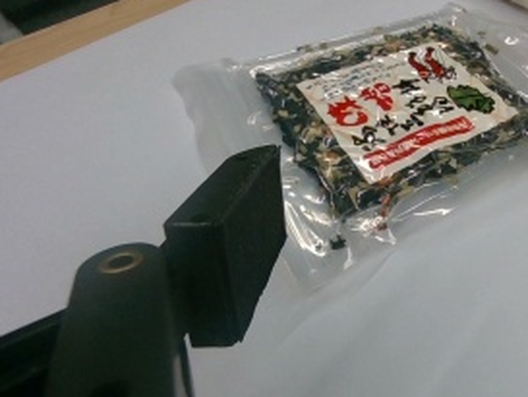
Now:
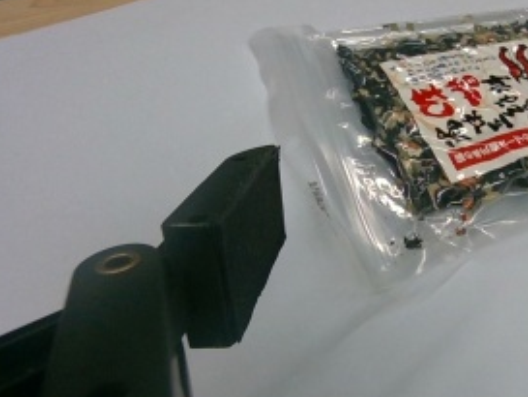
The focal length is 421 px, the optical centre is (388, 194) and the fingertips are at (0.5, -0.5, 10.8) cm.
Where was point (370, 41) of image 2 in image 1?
[286, 65]
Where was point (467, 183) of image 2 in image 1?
[384, 181]
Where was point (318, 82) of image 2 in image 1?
[239, 110]
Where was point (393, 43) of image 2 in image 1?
[308, 64]
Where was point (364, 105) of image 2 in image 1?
[284, 125]
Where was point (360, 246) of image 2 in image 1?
[290, 254]
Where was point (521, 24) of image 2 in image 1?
[428, 28]
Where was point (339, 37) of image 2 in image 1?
[257, 65]
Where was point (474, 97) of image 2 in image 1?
[386, 103]
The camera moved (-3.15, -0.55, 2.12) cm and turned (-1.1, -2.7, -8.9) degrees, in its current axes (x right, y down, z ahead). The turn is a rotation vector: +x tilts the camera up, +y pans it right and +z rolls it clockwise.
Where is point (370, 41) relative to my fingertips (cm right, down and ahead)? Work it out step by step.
Same point in image 1: (286, 65)
Lens distortion: small
Corrected for the turn = (286, 65) rotated by (1.1, 2.7, 8.9) degrees = (328, 45)
Parallax in x = 328 − 370 = -42 px
Pixels from centre = 328 − 388 = -60 px
Depth = (focal length × move right − pixels from centre × move ahead) ÷ parallax = (421 × (-3.15) − (-60) × 2.12) ÷ (-42) = (-1326.15 − (-127.2)) ÷ (-42) = -1198.95 ÷ (-42) = 28.5 cm
Right of the camera = (x − centre x) × depth ÷ focal length = (370 − 388) × 28.5 ÷ 421 = -1.2 cm
Down from the camera = (y − centre y) × depth ÷ focal length = (41 − 194) × 28.5 ÷ 421 = -10.4 cm
From the fingertips = (right, down, depth) − fingertips = (-1.2, -10.4, 28.5) − (0.5, -0.5, 10.8) = (-1.7, -9.9, 17.7) cm
Between the fingers? no
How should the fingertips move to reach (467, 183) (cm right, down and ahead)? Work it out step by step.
Same point in image 1: (384, 181)
Lens distortion: small
Corrected for the turn = (384, 181) rotated by (1.1, 2.7, 8.9) degrees = (406, 174)
Parallax in x = 406 − 467 = -61 px
Pixels from centre = 406 − 388 = 18 px
Depth = (focal length × move right − pixels from centre × move ahead) ÷ parallax = (421 × (-3.15) − 18 × 2.12) ÷ (-61) = (-1326.15 − 38.16) ÷ (-61) = -1364.31 ÷ (-61) = 22.4 cm
Right of the camera = (x − centre x) × depth ÷ focal length = (467 − 388) × 22.4 ÷ 421 = 4.2 cm
Down from the camera = (y − centre y) × depth ÷ focal length = (183 − 194) × 22.4 ÷ 421 = -0.6 cm
From the fingertips = (right, down, depth) − fingertips = (4.2, -0.6, 22.4) − (0.5, -0.5, 10.8) = (3.7, -0.1, 11.6) cm
Between the fingers? no
